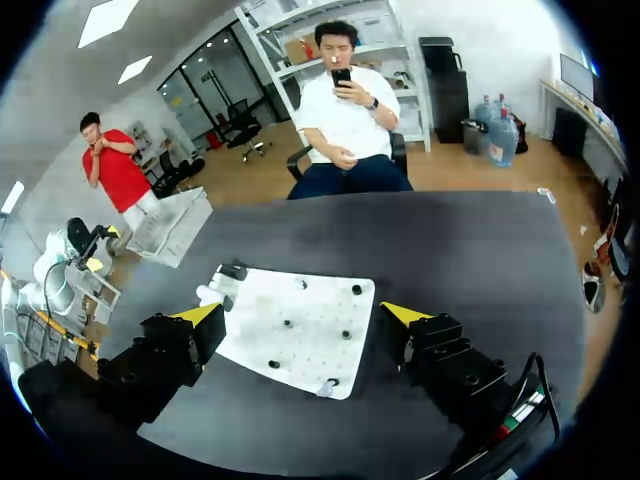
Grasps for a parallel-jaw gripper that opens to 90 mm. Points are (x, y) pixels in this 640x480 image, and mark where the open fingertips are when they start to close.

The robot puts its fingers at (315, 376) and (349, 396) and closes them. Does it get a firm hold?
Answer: Yes

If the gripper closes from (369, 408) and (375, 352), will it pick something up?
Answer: No

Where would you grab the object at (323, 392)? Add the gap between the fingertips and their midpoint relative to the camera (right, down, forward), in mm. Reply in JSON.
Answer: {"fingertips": [[313, 384], [345, 388]], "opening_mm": 38, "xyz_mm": [23, 171, 190]}

